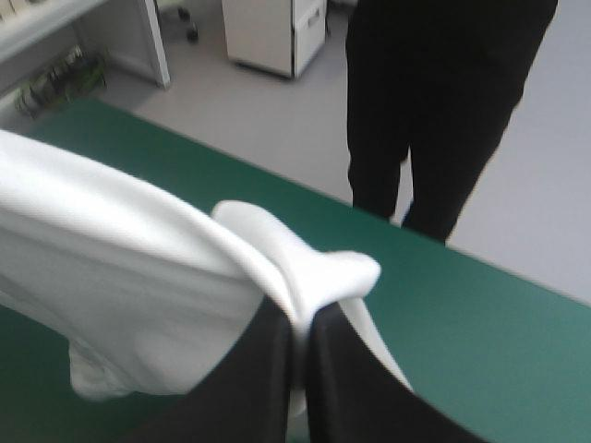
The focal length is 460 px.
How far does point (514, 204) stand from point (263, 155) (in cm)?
87.3

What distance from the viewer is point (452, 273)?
2.112ft

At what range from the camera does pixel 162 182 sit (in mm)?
740

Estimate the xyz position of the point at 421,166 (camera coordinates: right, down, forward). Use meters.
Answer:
(0.261, -0.069, 0.939)

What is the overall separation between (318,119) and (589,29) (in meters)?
1.41

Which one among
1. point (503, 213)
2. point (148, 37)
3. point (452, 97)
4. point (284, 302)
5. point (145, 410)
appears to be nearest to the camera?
point (284, 302)

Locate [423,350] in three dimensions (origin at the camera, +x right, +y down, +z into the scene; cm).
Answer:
(16.2, 18.9, 57.6)

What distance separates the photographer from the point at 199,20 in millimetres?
2250

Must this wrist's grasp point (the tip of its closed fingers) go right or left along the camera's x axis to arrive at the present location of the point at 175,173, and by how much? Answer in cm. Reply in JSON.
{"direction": "left", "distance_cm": 19.7}

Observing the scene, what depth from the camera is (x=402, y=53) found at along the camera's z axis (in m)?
0.75

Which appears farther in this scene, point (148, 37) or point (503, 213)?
point (148, 37)

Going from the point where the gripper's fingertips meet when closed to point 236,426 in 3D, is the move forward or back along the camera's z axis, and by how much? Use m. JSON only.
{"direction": "back", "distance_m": 0.060}

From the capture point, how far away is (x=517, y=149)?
5.509 feet

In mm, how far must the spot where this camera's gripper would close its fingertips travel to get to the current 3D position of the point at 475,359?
525

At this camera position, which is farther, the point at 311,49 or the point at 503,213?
the point at 311,49

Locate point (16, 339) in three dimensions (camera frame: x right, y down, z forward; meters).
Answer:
(-0.342, 0.171, 0.565)

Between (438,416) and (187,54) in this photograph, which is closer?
(438,416)

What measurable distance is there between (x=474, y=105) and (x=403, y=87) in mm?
122

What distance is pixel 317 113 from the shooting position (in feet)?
5.99

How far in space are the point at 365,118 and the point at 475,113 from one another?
221 millimetres

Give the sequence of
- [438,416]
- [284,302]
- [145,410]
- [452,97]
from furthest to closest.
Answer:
[452,97] > [145,410] > [284,302] > [438,416]

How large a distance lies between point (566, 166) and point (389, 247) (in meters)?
1.27

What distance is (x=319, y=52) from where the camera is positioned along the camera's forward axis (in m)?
2.10

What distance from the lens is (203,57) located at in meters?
2.07

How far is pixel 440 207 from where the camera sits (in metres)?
1.00

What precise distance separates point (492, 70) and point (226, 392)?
0.75 metres

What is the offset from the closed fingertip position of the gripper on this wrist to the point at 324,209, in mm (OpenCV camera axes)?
(46, -17, 589)
